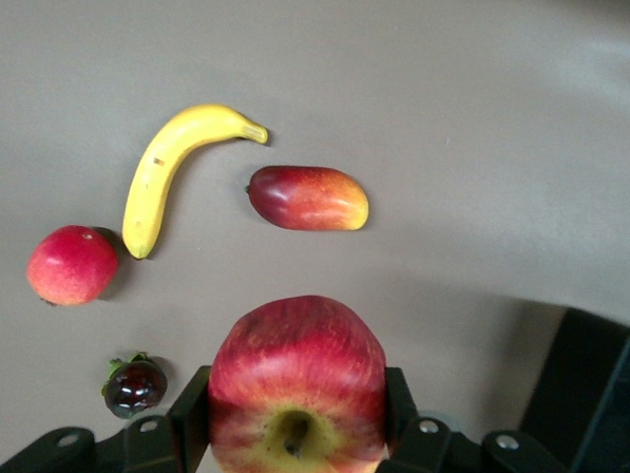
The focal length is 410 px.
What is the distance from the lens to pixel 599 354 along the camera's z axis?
368 mm

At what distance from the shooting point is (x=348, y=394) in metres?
0.133

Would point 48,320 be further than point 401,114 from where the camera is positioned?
Yes

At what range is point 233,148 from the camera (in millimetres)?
442

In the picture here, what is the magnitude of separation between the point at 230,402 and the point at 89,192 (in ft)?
1.296

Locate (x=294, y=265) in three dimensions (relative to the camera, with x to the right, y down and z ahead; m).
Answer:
(-0.022, 0.032, 0.453)

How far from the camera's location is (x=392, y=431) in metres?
0.129

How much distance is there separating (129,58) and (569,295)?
545 mm

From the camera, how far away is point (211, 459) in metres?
0.479

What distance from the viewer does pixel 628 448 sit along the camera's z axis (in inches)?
18.35

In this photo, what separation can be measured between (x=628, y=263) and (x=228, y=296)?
45.1 centimetres

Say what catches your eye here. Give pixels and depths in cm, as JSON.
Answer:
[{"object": "apple", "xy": [297, 393], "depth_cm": 13.3}, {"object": "dark berry", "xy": [135, 386], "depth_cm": 42.3}, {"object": "pinkish-red round fruit", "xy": [72, 265], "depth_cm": 39.0}]

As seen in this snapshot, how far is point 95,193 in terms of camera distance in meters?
0.449

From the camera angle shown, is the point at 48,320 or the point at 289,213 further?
the point at 48,320

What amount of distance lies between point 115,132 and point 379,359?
1.337ft

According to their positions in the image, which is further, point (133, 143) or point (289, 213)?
point (133, 143)

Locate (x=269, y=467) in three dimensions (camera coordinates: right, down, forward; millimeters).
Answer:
(-15, 78, 136)

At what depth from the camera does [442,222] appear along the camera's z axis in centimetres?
44.6
